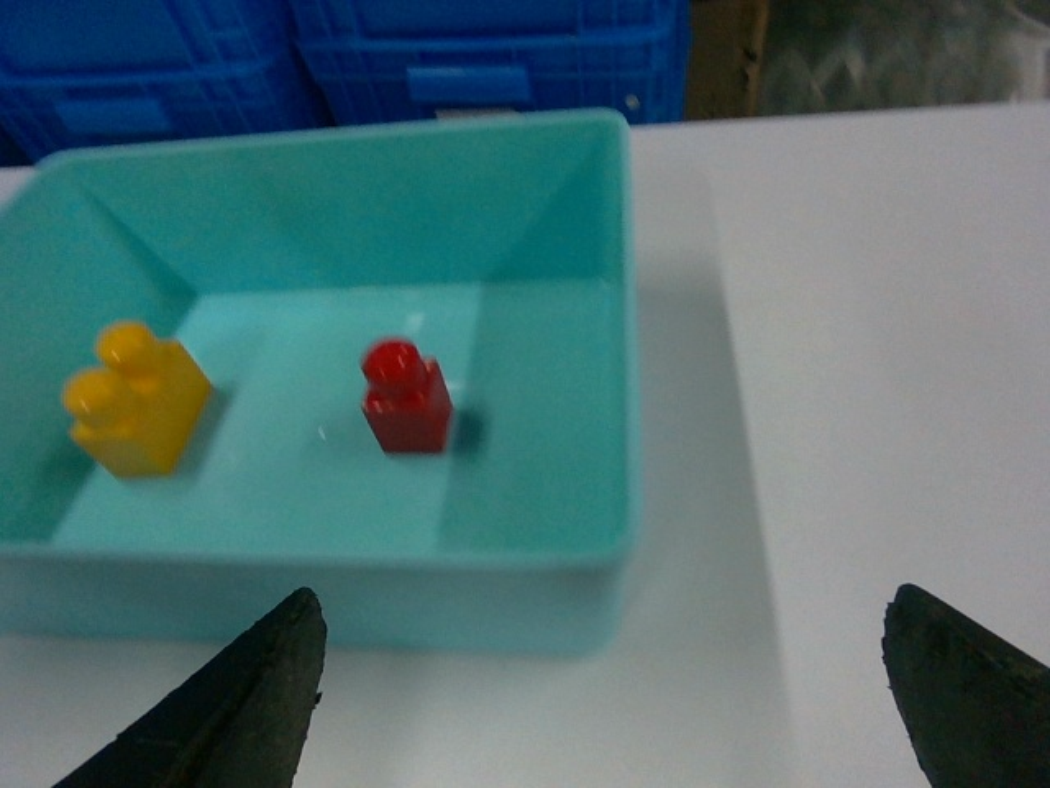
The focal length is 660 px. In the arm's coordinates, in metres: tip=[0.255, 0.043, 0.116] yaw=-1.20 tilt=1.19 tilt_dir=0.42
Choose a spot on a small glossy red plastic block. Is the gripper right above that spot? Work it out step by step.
Small glossy red plastic block: at (406, 406)
Spot straight below the gripper: (614, 767)
Gap right in the picture ~ -0.085 m
Gap up in the picture ~ 0.139 m
Picture right, in the arm's axes = (cos(yaw), sin(yaw)) = (cos(-1.20), sin(-1.20)) = (0.362, -0.932)
Picture up, in the arm's axes = (-sin(yaw), cos(yaw)) = (0.932, 0.362)
Move = gap right * picture right + gap up * picture up = -0.085 * (0.362, -0.932) + 0.139 * (0.932, 0.362) = (0.099, 0.130) m
Goal = tip + move = (0.255, 0.043) + (0.099, 0.130) = (0.354, 0.173) m
Length of the move = sqrt(0.099**2 + 0.130**2) = 0.163 m
Lined up (within 0.02 m)? 0.163 >= 0.02, so no
